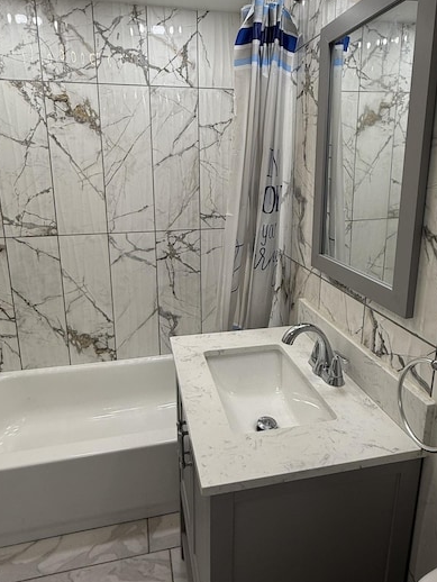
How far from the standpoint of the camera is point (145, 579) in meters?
1.65

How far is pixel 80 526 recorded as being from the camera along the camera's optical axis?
1846 millimetres

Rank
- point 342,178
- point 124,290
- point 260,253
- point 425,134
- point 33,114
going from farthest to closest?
point 124,290, point 33,114, point 260,253, point 342,178, point 425,134

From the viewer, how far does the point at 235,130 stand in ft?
5.14

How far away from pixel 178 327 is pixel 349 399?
4.98 feet

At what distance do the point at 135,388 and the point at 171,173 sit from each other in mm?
1323

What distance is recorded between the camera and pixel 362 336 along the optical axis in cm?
121

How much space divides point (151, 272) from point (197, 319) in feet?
1.41

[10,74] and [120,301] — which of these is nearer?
[10,74]

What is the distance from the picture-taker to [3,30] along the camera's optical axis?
1856 mm

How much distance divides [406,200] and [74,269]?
1.87 metres

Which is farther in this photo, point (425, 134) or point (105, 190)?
point (105, 190)

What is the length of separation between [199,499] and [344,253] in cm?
83

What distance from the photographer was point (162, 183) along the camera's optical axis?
2.23 metres

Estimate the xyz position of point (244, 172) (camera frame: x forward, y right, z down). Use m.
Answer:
(1.58, 0.11, -0.50)

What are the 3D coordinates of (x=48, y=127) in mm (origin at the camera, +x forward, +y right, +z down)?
(2015, -907, -883)

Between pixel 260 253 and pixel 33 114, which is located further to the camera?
pixel 33 114

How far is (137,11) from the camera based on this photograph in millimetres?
1961

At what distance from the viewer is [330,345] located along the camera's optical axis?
1296 millimetres

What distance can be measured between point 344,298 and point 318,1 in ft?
3.40

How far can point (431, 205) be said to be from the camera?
2.84 ft

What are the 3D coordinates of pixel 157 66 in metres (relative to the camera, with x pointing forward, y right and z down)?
(2.05, -0.34, -1.25)

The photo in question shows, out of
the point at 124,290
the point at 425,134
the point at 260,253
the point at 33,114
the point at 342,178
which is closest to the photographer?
the point at 425,134
